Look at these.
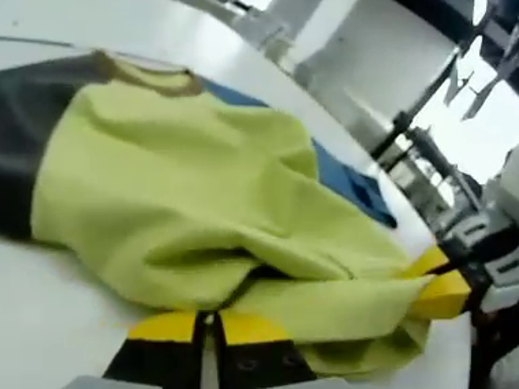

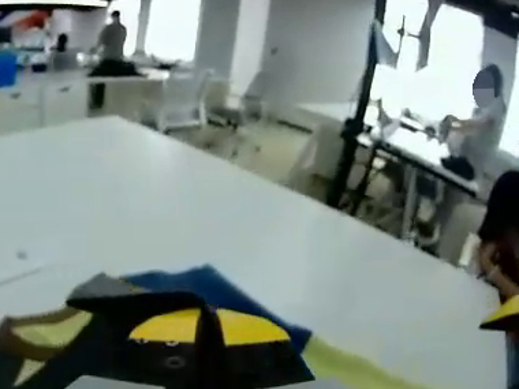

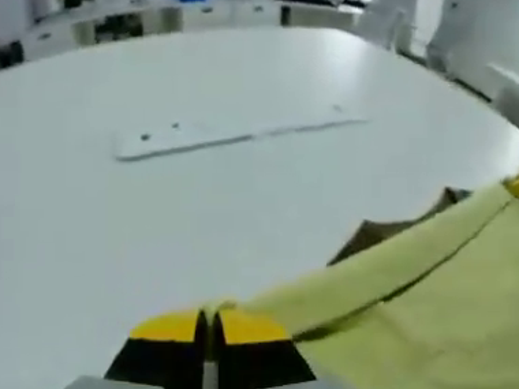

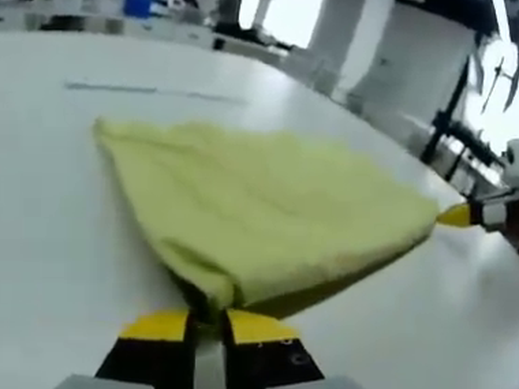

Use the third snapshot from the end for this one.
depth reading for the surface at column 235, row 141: 3576 mm
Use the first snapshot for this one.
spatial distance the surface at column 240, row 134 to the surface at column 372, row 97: 4716 mm
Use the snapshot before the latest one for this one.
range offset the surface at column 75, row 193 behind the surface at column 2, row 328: 91 mm
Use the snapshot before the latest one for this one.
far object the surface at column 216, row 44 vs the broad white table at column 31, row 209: the surface at column 216, row 44
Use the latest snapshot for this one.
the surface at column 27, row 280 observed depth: 100 mm
